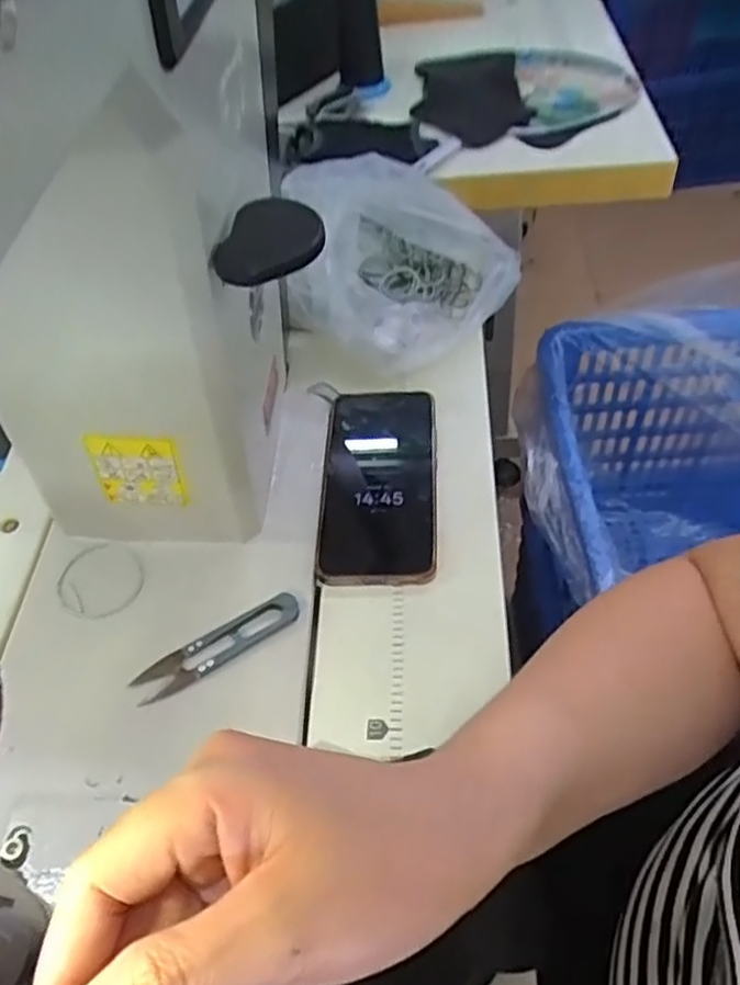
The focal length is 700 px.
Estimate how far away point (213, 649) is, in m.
0.41
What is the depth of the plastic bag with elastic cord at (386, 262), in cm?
56.4
